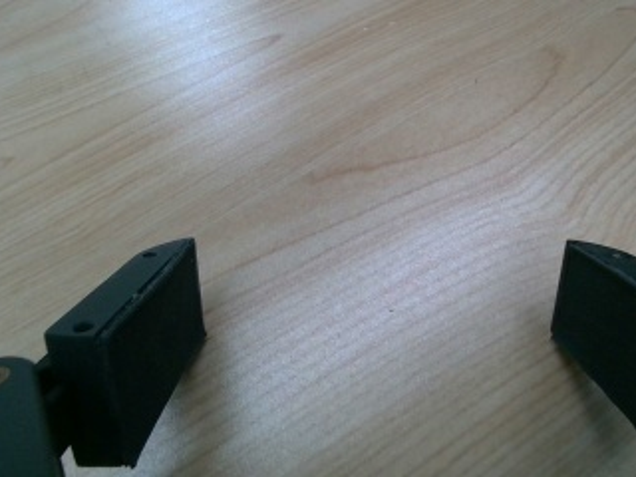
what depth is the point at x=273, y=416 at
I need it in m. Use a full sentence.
The point at x=273, y=416 lies at roughly 0.092 m from the camera.
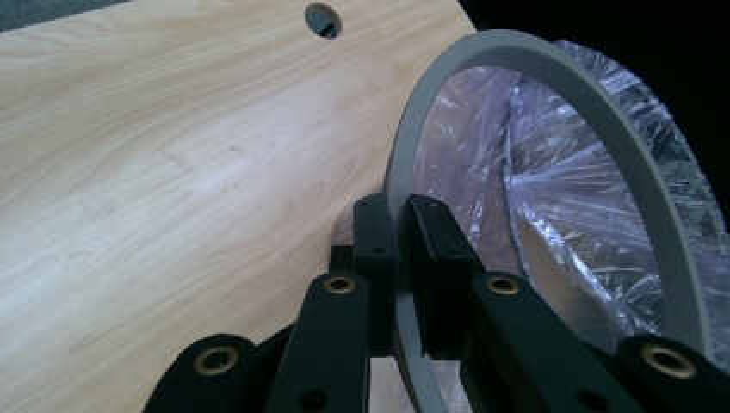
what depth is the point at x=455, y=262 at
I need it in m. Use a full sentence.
The point at x=455, y=262 lies at roughly 0.076 m from the camera.
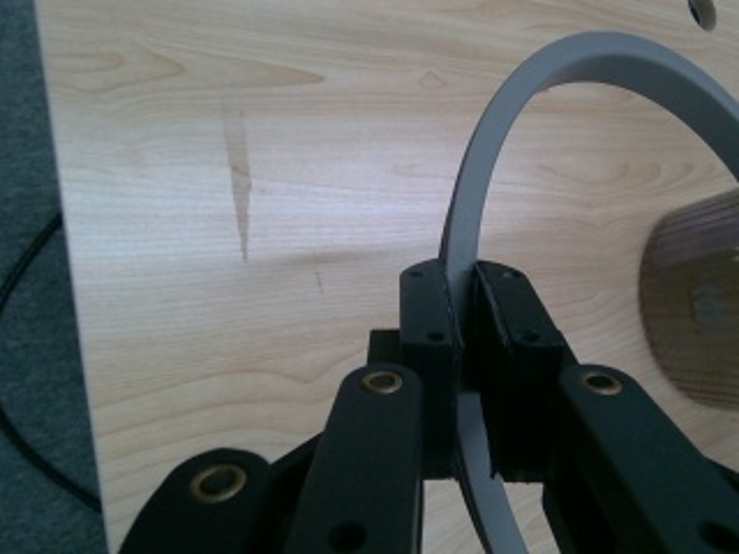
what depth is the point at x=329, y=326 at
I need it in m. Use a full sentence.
The point at x=329, y=326 lies at roughly 0.263 m from the camera.
